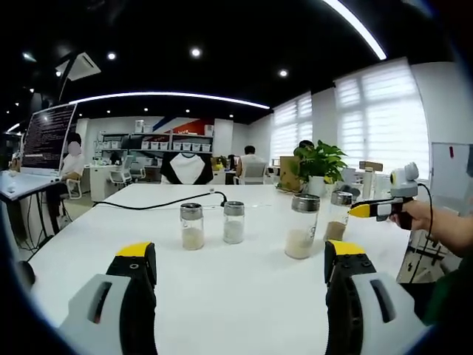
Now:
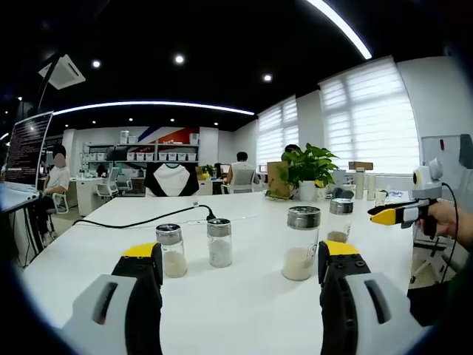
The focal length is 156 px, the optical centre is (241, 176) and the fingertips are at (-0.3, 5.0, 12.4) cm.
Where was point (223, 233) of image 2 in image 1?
[238, 213]
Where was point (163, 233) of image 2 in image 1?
[187, 209]
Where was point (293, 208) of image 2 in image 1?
[297, 195]
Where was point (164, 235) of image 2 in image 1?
[187, 211]
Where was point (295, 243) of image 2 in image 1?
[297, 225]
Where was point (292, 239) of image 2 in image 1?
[294, 221]
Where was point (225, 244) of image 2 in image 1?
[238, 224]
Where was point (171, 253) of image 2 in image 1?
[191, 229]
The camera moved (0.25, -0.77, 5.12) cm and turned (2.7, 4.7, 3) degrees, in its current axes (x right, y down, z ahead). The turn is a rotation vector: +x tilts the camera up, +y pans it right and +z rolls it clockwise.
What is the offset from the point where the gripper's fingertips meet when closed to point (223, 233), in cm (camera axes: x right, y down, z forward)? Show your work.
Match in image 1: (238, 213)
Lens distortion: too large to triangulate
Estimated depth ≈ 25.5 cm
Right of the camera ≈ -3.1 cm
Down from the camera ≈ 9.8 cm
From the fingertips = (right, down, depth) - fingertips = (-3.1, 9.8, 25.5) - (-0.3, 5.0, 12.4) = (-2.8, 4.8, 13.1) cm
Between the fingers? no
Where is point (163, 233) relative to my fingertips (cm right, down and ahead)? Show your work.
Match in image 1: (187, 209)
Lens distortion: too large to triangulate
Estimated depth ≈ 20.5 cm
Right of the camera ≈ -11.9 cm
Down from the camera ≈ 8.8 cm
From the fingertips = (right, down, depth) - fingertips = (-11.9, 8.8, 20.5) - (-0.3, 5.0, 12.4) = (-11.6, 3.8, 8.1) cm
Between the fingers? no
